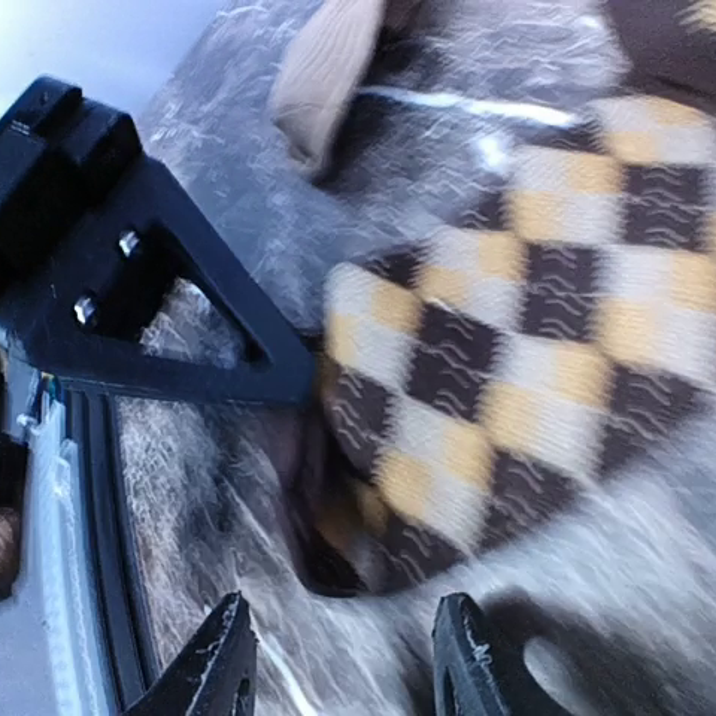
whats the distance to the plain tan sock from the gripper fingers
Reply in plain English.
approx 17.3 cm
